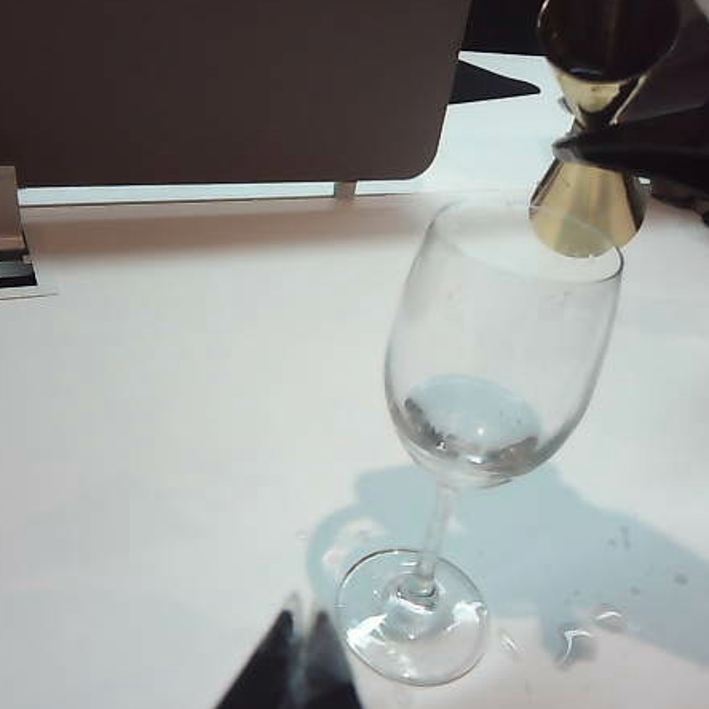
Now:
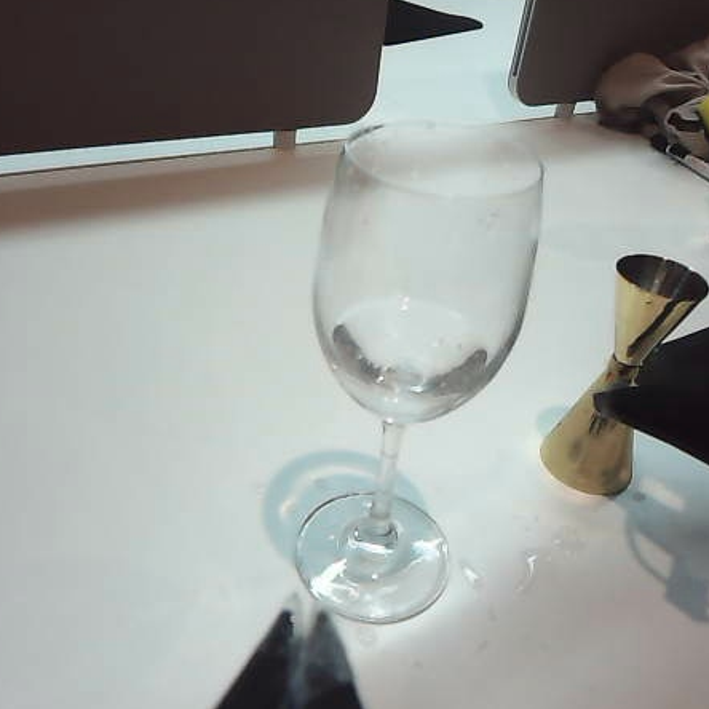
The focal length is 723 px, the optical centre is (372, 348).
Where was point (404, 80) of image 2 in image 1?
[466, 140]
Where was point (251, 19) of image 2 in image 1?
[325, 77]
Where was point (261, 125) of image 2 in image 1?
[322, 175]
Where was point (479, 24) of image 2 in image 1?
[537, 89]
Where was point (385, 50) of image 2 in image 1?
[449, 109]
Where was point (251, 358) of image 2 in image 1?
[302, 403]
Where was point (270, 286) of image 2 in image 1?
[323, 333]
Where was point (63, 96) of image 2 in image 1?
[142, 136]
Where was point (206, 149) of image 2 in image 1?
[269, 194]
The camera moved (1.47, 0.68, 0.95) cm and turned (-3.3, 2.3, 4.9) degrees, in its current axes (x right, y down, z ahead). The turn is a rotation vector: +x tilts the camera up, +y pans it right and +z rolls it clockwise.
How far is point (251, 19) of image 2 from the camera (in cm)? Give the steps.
In image 1: (325, 77)
Lens distortion: small
Without the rotation = (325, 77) rotated by (3.3, -2.3, -4.9) degrees = (269, 34)
Shift in x = 269 - 251 = 18 px
Pixels from centre = 269 - 372 = -103 px
Depth = (focal length * move right - pixels from centre * move ahead) / shift = (723 * 1.47 - (-103) * 0.95) / 18 = (1062.81 - (-97.85)) / 18 = 1160.66 / 18 = 64.5 cm
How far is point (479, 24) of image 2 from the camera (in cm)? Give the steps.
In image 1: (537, 89)
Lens distortion: small
Without the rotation = (537, 89) rotated by (3.3, -2.3, -4.9) degrees = (485, 31)
Shift in y = 31 - 24 = 7 px, too small to triangulate
Depth by eye: about 133.1 cm
